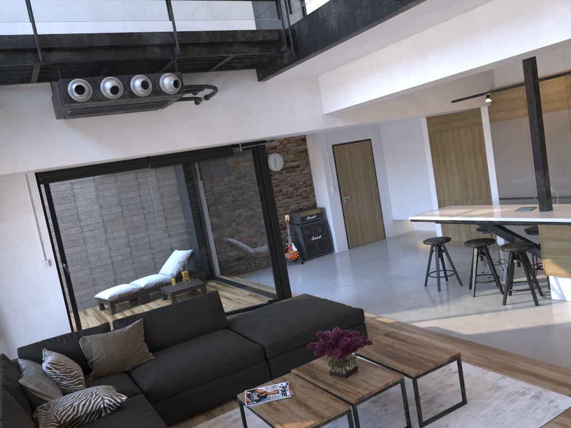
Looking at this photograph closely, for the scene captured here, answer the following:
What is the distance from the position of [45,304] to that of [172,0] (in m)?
3.08

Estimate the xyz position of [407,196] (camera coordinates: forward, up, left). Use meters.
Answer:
(10.07, 0.51, -2.48)

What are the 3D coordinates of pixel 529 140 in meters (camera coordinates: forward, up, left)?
(6.98, 1.15, -3.44)

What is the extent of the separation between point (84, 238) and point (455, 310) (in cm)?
430

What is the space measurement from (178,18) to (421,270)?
5.00 m

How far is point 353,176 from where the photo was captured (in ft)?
32.9

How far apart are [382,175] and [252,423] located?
774 centimetres

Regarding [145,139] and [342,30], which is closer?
[342,30]

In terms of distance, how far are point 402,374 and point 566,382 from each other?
114 centimetres

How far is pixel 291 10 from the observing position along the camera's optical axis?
463 cm

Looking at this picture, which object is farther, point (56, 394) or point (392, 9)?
point (392, 9)

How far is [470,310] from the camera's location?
5411mm

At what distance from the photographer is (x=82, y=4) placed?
3.88 metres

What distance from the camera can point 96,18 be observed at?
3.93m

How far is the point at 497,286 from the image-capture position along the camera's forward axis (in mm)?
6065

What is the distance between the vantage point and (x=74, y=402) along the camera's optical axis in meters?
3.04

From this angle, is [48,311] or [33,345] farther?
[48,311]

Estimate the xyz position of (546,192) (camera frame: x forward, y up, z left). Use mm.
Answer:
(5450, 320, -2879)

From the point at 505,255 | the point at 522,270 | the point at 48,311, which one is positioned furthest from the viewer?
the point at 505,255

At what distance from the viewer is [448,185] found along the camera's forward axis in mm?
8404

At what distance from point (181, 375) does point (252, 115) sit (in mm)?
2968

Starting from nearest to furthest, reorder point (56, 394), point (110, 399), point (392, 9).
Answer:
point (110, 399)
point (56, 394)
point (392, 9)

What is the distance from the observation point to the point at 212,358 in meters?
3.76
